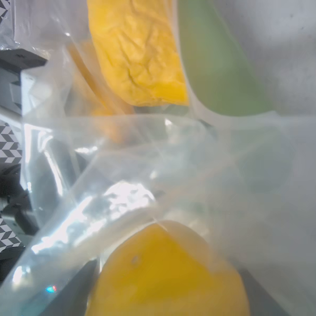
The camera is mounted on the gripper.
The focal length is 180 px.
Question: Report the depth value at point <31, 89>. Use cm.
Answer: 9.7 centimetres

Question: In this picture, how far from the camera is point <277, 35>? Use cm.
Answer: 8.1 centimetres

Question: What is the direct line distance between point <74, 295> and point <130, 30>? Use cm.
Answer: 10.4 centimetres

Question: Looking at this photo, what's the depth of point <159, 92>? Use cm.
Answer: 8.7 centimetres

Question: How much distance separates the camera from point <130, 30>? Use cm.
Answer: 7.8 centimetres

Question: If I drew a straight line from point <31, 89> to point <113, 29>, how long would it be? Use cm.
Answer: 5.7 centimetres

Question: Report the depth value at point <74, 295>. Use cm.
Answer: 6.3 centimetres

